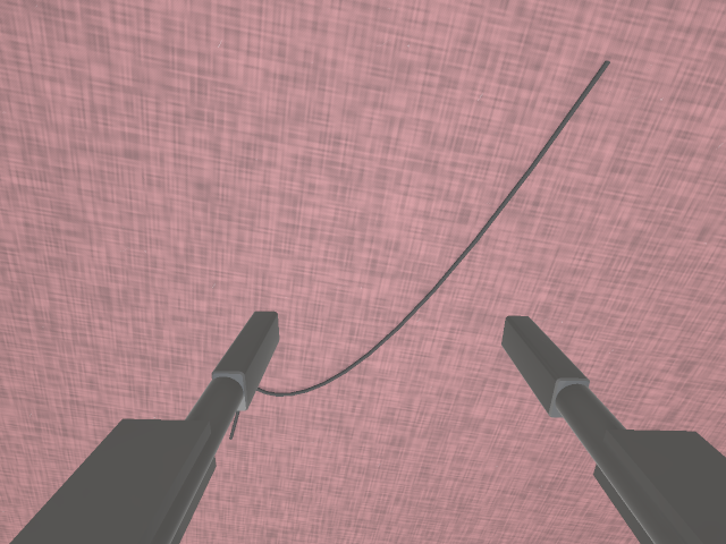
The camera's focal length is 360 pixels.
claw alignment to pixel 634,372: right 12.0in; down 7.1in
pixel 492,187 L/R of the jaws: right
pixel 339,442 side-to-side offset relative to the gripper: left 1.8in
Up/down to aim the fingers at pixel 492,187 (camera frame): up
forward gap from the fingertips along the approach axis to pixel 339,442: 9.5in
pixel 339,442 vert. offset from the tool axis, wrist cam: down 11.6in
